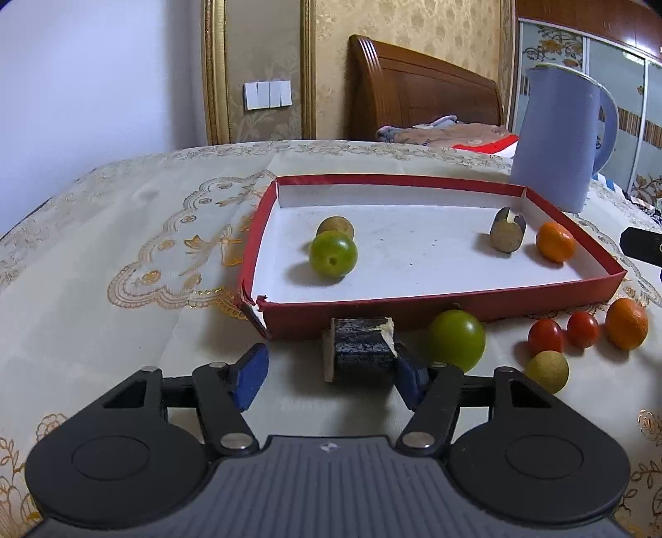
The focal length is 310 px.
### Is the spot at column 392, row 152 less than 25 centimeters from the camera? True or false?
false

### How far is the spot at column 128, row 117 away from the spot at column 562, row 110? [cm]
~101 centimeters

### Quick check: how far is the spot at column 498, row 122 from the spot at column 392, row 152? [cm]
~221 centimeters

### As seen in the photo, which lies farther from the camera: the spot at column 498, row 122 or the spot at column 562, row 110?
the spot at column 498, row 122

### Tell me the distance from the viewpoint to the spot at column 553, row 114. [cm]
~33 centimeters

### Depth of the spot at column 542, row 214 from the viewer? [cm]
~31 centimeters

